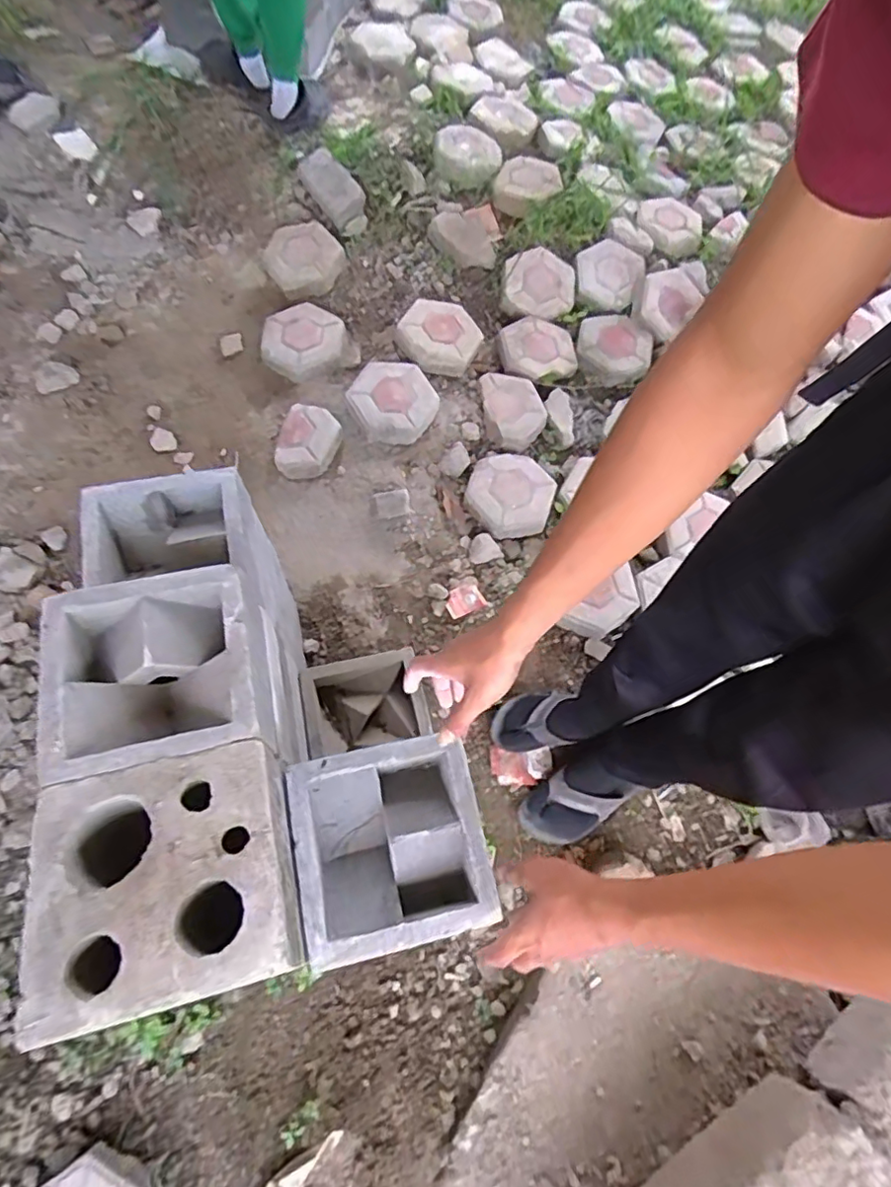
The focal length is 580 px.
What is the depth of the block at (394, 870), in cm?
63.3
